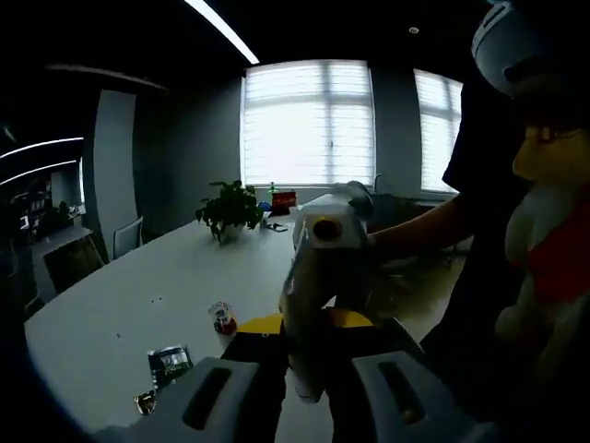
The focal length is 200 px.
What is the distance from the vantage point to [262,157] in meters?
2.517

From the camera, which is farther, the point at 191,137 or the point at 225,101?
the point at 191,137

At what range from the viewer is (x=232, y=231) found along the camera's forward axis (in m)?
1.065

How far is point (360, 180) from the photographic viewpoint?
2.395 metres

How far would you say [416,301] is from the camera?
1.554 meters

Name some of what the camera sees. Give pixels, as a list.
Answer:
- white tube (318,305)

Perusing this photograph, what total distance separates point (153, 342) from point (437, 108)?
134.56 inches

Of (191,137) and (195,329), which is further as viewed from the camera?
(191,137)

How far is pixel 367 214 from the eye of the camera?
0.208 meters

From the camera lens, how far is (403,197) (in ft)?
7.536

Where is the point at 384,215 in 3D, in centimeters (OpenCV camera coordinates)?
(81.6, -5.0, 173.5)

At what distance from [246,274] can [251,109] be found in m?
2.460

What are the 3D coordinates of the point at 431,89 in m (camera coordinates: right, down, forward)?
(1.910, -1.881, 1.827)

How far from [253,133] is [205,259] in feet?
7.018

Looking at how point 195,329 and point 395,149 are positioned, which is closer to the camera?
point 195,329

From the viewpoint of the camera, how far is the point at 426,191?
2.221m

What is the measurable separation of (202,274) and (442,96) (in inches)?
133.77

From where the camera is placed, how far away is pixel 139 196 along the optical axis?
2.906 m
